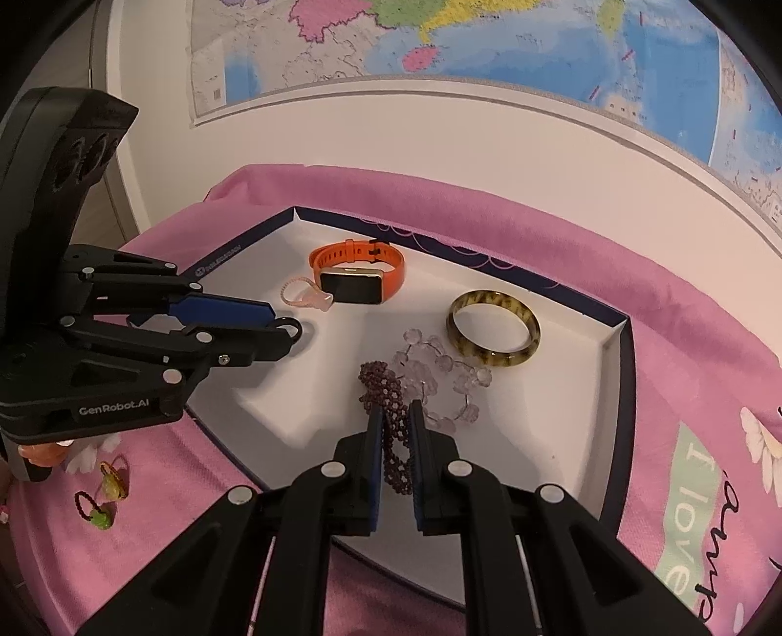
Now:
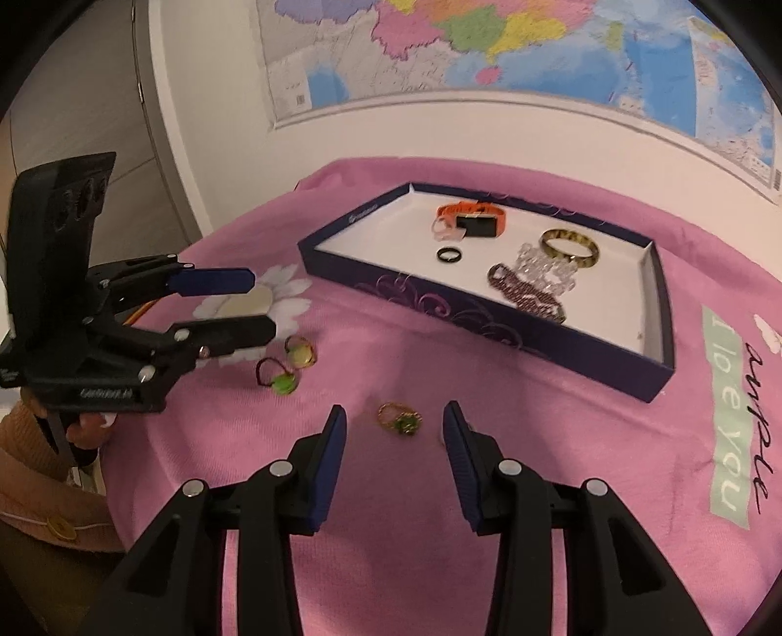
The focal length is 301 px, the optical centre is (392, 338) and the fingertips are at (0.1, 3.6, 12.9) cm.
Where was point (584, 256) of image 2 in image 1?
[509, 350]
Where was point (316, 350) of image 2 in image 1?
[127, 482]
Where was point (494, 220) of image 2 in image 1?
[378, 279]
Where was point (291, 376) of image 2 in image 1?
[102, 514]
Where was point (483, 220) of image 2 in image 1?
[361, 279]
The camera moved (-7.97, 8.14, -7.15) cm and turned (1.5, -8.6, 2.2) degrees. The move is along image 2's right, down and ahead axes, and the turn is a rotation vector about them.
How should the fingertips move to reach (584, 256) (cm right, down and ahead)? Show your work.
Same point in image 1: (509, 350)
Lens distortion: too large to triangulate
Depth ≈ 22.0 cm
Right of the camera ≈ 17.0 cm
Down from the camera ≈ -7.3 cm
From the fingertips = (right, down, depth) − fingertips = (17.0, -7.3, 22.0) − (0.1, 3.6, 12.9) = (16.9, -10.9, 9.1) cm
Would the fingertips close on that exact spot? no
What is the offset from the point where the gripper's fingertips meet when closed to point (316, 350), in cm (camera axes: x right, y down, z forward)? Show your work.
Same point in image 1: (127, 482)
Lens distortion: too large to triangulate
Depth ≈ 19.7 cm
Right of the camera = (x − centre x) × depth / focal length = (316 − 392) × 19.7 / 301 = -5.0 cm
Down from the camera = (y − centre y) × depth / focal length = (350 − 338) × 19.7 / 301 = 0.8 cm
From the fingertips = (right, down, depth) − fingertips = (-5.0, 0.8, 19.7) − (0.1, 3.6, 12.9) = (-5.1, -2.8, 6.8) cm
Would the fingertips close on that exact spot? no
